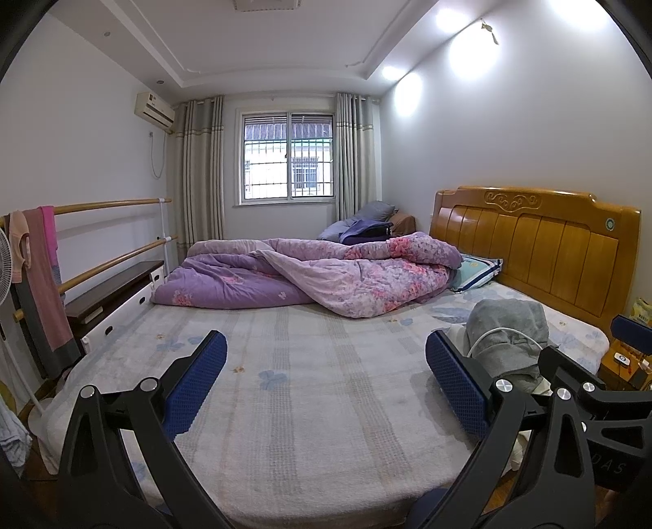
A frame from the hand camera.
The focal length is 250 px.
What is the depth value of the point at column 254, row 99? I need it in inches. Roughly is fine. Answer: 115
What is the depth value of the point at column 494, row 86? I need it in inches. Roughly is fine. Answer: 45
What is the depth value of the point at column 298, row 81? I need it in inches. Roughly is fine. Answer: 104
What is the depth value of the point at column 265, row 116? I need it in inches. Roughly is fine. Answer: 122
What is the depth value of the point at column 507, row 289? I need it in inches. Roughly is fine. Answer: 45
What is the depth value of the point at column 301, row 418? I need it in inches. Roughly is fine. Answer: 20
